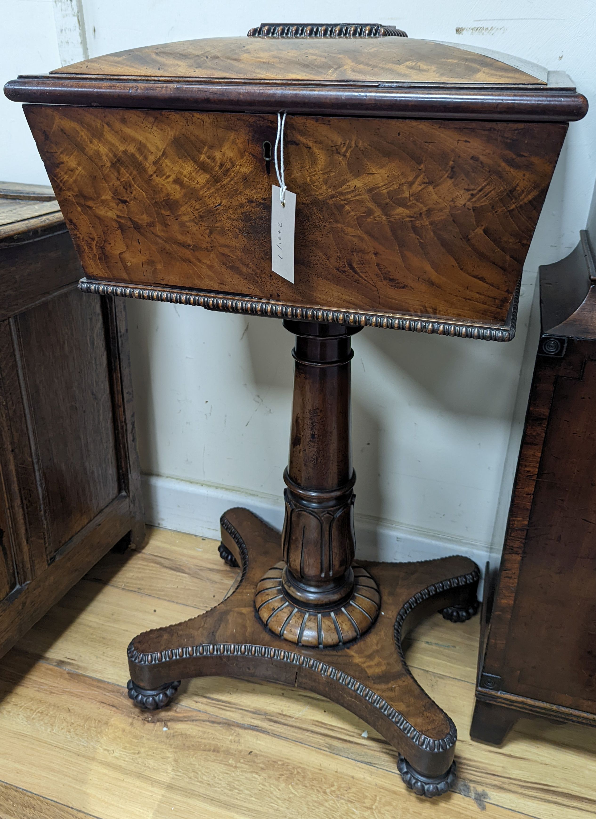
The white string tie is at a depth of 30.0 inches.
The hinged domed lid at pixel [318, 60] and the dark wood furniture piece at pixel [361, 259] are 6.5 inches apart.
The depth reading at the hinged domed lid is 30.4 inches.
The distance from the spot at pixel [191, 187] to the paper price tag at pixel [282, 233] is 3.5 inches.
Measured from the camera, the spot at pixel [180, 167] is 31.1 inches away.
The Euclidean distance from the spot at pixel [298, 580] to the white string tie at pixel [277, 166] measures 20.9 inches.
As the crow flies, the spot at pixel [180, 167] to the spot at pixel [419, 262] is 8.5 inches.
